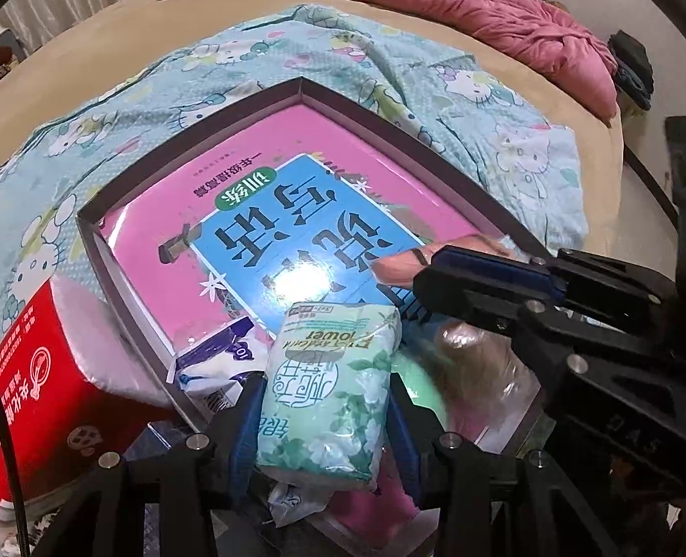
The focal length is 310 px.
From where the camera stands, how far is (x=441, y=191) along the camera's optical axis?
22.4 cm

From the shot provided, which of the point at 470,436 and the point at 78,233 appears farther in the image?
the point at 78,233

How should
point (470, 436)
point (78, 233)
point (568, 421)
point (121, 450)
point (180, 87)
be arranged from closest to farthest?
point (568, 421) < point (121, 450) < point (470, 436) < point (78, 233) < point (180, 87)

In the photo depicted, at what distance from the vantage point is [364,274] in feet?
0.622

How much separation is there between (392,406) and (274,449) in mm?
41

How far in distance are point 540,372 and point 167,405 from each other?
0.147 m

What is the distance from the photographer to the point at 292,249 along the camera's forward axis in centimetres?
19.2

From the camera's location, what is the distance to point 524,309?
86mm

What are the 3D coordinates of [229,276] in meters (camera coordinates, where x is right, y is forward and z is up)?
(-0.069, 0.179, 0.002)

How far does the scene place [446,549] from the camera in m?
0.039

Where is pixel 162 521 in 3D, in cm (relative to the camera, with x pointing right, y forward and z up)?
(-3.7, 4.1, -5.0)

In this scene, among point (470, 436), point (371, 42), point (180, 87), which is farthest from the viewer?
point (371, 42)

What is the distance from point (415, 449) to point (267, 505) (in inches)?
2.85

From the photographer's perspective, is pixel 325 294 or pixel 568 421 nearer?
pixel 568 421

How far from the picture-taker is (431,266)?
0.117 m

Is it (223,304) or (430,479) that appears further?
(223,304)

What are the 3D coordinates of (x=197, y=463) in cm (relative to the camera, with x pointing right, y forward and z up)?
(-3.6, 6.1, -4.6)

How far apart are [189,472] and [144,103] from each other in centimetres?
38.1

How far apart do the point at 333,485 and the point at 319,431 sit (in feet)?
0.073

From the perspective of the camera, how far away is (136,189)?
0.619ft

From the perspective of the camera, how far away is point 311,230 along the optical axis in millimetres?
199

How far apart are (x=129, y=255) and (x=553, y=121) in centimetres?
50.9

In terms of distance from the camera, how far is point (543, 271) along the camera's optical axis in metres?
0.104
